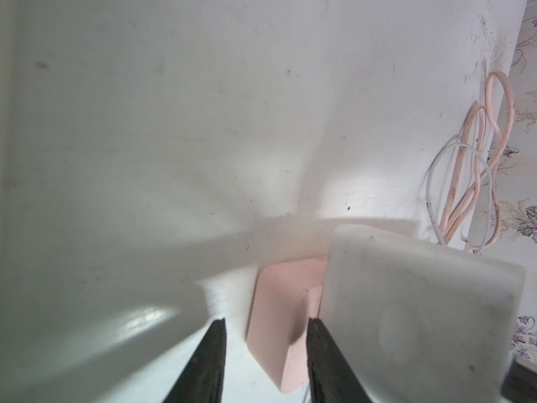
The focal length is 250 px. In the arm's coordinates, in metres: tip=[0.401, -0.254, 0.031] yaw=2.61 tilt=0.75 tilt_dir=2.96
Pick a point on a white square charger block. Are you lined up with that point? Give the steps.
White square charger block: at (417, 344)
Going straight down, the gripper lands at: (237, 303)
Error right in the picture ≈ 0.020 m
Error up in the picture ≈ 0.014 m (as if seen from straight overhead; perspective puts the point's pixel below the landing spot)
Picture right, in the arm's axes = (cos(yaw), sin(yaw)) = (cos(2.61), sin(2.61)) = (-0.862, 0.507)
Picture up, in the arm's axes = (-sin(yaw), cos(yaw)) = (-0.507, -0.862)
Move = error right × picture right + error up × picture up = 0.020 × (-0.862, 0.507) + 0.014 × (-0.507, -0.862) = (-0.024, -0.002) m
Goal = tip + move = (0.401, -0.254) + (-0.024, -0.002) = (0.377, -0.256) m
Distance to move = √((-0.024)² + (-0.002)²) = 0.024 m
Lined up (within 0.02 m)? 0.024 ≥ 0.02, so no
